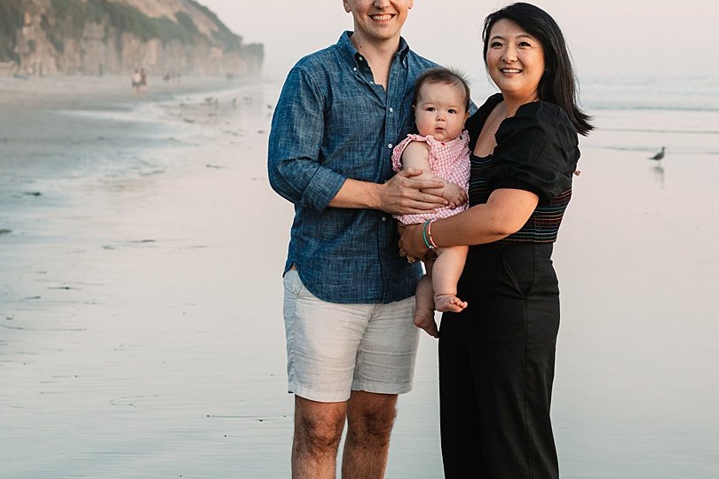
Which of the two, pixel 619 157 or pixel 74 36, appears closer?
pixel 619 157

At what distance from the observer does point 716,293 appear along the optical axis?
7804mm

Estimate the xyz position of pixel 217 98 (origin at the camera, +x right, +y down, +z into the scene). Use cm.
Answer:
(-631, -630, 5752)

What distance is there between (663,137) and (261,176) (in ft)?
43.8

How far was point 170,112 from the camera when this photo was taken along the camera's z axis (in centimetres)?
4031

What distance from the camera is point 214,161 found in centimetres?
1920

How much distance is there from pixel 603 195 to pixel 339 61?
36.6 ft

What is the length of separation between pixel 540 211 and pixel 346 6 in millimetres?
802

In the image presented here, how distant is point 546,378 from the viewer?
3276 millimetres

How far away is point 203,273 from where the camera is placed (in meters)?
8.51

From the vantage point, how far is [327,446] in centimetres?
348

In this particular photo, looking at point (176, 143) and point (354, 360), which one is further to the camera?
point (176, 143)

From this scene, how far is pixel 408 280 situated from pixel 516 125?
1.87ft

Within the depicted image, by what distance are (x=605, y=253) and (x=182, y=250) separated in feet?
10.5

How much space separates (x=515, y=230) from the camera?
3154mm

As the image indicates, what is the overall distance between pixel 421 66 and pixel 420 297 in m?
0.66

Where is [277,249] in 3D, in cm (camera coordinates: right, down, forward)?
(-62, 8, 970)

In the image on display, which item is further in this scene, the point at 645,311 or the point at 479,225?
the point at 645,311

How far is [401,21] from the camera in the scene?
345 cm

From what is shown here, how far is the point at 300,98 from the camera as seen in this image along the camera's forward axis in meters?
3.37

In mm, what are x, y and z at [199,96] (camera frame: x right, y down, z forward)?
(-7667, -6888, 61779)

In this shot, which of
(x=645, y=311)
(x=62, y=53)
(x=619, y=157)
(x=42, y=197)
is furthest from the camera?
(x=62, y=53)

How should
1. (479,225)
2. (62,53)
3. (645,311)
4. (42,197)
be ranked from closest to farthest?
(479,225) < (645,311) < (42,197) < (62,53)
